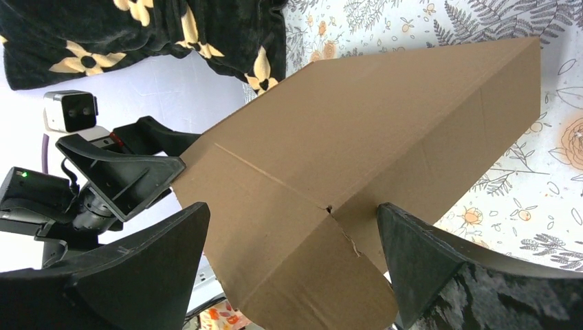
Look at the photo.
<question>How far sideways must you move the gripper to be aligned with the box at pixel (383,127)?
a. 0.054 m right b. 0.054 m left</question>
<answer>a. 0.054 m right</answer>
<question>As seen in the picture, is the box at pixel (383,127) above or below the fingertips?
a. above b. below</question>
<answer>a. above</answer>
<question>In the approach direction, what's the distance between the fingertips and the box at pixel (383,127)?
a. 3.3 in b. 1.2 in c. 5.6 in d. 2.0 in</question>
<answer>d. 2.0 in</answer>
